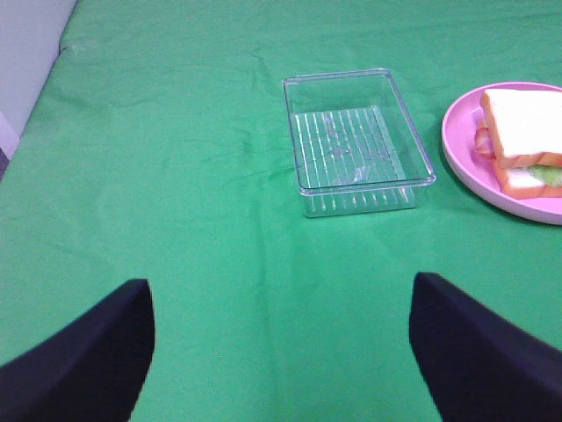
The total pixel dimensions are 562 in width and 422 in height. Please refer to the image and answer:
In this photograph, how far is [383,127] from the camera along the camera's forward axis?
53.8 cm

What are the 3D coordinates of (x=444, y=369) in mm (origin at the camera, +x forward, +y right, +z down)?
(101, 38, 41)

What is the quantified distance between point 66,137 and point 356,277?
1.303 feet

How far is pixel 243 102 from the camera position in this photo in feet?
1.916

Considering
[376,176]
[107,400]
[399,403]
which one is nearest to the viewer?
[107,400]

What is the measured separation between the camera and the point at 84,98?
1.978 ft

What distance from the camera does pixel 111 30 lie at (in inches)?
28.47

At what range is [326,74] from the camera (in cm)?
54.0

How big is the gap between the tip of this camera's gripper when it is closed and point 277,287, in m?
0.284

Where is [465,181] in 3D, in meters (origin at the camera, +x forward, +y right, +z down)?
(0.456, 0.195, -0.011)

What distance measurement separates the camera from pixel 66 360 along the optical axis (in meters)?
0.078

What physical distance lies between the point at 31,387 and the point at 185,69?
618mm

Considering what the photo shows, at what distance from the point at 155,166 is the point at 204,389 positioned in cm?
26.4

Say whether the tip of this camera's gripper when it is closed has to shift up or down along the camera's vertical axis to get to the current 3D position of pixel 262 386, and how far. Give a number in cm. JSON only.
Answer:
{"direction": "down", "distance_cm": 12.1}

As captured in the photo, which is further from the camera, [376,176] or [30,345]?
[376,176]

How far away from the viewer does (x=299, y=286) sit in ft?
1.310

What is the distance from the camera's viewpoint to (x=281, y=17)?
73.5cm

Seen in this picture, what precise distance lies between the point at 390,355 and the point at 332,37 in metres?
0.501

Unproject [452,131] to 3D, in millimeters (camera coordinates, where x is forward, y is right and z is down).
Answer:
(509, 203, -70)

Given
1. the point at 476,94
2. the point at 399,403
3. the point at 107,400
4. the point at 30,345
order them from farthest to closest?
1. the point at 476,94
2. the point at 30,345
3. the point at 399,403
4. the point at 107,400

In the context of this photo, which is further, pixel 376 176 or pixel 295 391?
pixel 376 176

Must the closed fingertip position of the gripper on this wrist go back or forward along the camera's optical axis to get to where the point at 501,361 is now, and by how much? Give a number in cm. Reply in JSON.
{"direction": "back", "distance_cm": 4.4}

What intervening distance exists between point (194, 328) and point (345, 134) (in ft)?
0.950

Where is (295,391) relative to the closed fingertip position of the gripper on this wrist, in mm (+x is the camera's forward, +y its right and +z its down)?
(219, 13, 124)

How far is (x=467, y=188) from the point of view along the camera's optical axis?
1.541 ft

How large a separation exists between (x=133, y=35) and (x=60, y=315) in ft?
1.597
